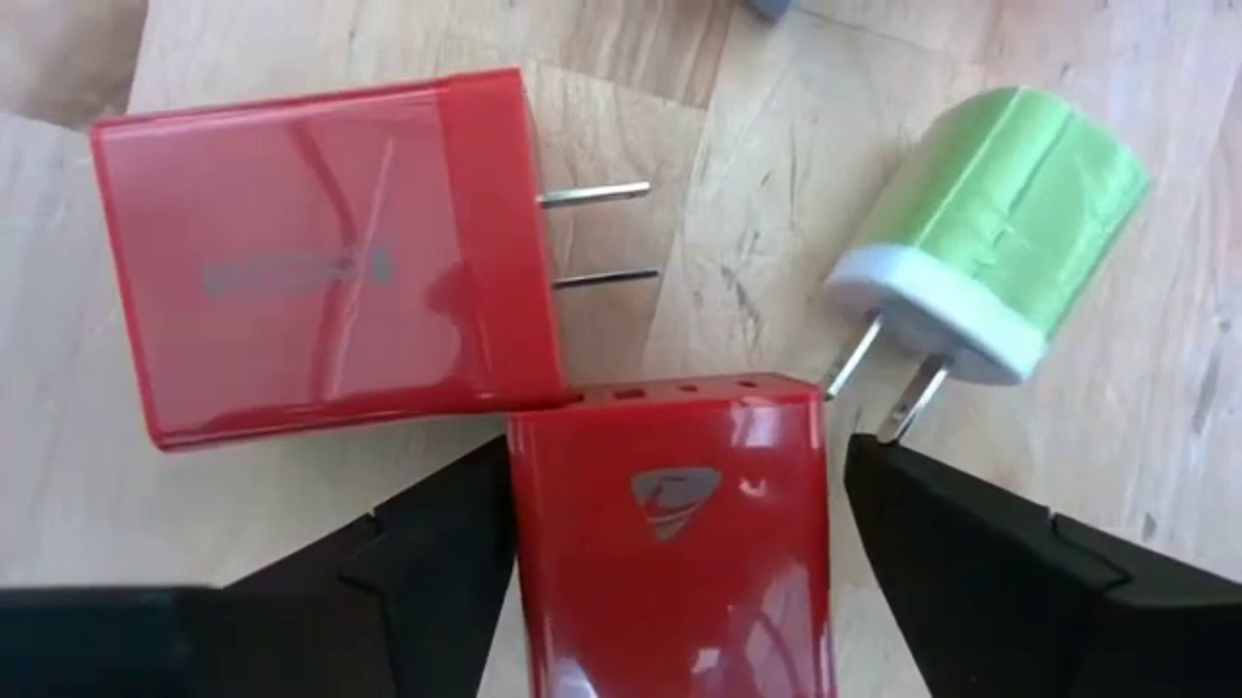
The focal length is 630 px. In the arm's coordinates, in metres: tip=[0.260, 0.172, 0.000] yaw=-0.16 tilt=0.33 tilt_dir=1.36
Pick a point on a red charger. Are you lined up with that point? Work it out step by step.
Red charger: at (668, 534)
Where the gripper would land: (683, 457)
Offset right in the picture ≈ -0.004 m
Offset up in the picture ≈ -0.006 m
Picture right, in the arm's axes = (cos(yaw), sin(yaw)) = (cos(-0.16), sin(-0.16)) = (0.987, -0.159)
Picture up, in the arm's axes = (-sin(yaw), cos(yaw)) = (0.159, 0.987)
Move = offset right × picture right + offset up × picture up = -0.004 × (0.987, -0.159) + (-0.006) × (0.159, 0.987) = (-0.005, -0.005) m
Goal = tip + move = (0.260, 0.172) + (-0.005, -0.005) = (0.255, 0.167) m
Distance to move = √((-0.005)² + (-0.005)²) = 0.007 m
Lined up (within 0.02 m)? 0.007 < 0.02, so yes
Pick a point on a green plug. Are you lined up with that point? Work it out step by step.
Green plug: at (990, 214)
Where the gripper would land: (683, 457)
Offset right in the picture ≈ 0.041 m
Offset up in the picture ≈ 0.038 m
Picture right, in the arm's axes = (cos(yaw), sin(yaw)) = (cos(-0.16), sin(-0.16)) = (0.987, -0.159)
Picture up, in the arm's axes = (-sin(yaw), cos(yaw)) = (0.159, 0.987)
Move = offset right × picture right + offset up × picture up = 0.041 × (0.987, -0.159) + 0.038 × (0.159, 0.987) = (0.047, 0.031) m
Goal = tip + move = (0.260, 0.172) + (0.047, 0.031) = (0.307, 0.203) m
Distance to move = √(0.047² + 0.031²) = 0.056 m
Lined up (within 0.02 m)? 0.056 ≥ 0.02, so no
